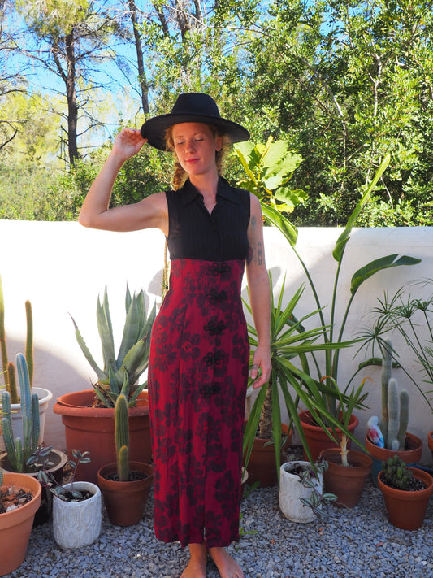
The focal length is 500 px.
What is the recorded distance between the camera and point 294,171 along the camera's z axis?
802cm

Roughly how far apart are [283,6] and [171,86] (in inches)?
88.6

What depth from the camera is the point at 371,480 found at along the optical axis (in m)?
2.89

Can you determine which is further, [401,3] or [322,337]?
[401,3]

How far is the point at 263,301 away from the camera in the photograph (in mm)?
1987

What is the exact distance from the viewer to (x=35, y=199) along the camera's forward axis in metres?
16.1

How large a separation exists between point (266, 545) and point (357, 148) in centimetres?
594

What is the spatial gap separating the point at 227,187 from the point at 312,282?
1.23m

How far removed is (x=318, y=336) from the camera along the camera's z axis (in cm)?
276

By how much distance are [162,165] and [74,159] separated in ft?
15.9

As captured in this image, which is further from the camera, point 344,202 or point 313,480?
point 344,202

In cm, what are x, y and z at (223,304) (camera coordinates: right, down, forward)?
(3, 6, 186)

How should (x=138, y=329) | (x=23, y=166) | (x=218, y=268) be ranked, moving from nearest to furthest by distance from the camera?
(x=218, y=268) < (x=138, y=329) < (x=23, y=166)

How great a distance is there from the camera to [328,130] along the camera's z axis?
759cm

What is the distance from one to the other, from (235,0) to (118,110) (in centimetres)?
991

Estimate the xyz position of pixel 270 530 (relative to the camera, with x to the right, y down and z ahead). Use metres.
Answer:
(0.26, 1.15, 2.37)

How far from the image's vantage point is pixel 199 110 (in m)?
1.77

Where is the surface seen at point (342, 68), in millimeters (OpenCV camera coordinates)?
(1873, -3274, 7391)

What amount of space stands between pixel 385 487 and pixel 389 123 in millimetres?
5065

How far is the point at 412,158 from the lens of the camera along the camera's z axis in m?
6.22

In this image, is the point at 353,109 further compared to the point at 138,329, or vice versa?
the point at 353,109

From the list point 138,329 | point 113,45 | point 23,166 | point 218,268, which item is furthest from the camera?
point 23,166

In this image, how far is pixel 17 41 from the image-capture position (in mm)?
14547
